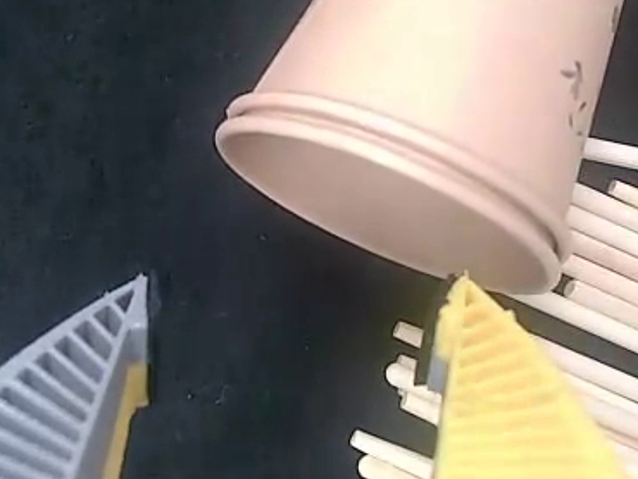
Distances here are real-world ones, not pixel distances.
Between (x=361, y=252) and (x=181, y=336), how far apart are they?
4.9cm

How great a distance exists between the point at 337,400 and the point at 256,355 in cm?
2.3

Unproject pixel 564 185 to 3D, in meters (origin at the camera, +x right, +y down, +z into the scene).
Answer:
(0.043, -0.010, 0.144)

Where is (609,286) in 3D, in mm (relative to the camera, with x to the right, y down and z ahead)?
(71, 11, 204)

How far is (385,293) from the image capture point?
0.200 m

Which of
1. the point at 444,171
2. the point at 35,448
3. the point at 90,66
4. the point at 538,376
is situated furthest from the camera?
the point at 90,66

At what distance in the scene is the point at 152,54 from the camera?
19.1 centimetres

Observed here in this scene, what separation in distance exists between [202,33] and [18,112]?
50 mm

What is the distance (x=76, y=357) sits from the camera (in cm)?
10.4

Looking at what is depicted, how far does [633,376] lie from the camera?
0.683ft

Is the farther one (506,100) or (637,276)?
(637,276)

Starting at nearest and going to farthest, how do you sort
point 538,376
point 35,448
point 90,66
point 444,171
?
point 35,448 → point 538,376 → point 444,171 → point 90,66

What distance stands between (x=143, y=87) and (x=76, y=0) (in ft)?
0.090

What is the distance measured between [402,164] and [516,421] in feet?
0.149

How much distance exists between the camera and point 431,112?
0.432 feet

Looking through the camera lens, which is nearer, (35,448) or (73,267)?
(35,448)

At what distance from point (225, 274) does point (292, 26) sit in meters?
0.065

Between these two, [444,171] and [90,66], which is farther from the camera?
[90,66]

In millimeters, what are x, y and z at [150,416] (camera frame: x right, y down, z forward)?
(-41, 44, 193)

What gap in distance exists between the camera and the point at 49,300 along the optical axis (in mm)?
190

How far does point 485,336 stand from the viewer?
0.117m

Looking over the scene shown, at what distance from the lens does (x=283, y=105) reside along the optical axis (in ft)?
0.439

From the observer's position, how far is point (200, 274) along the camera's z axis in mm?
194
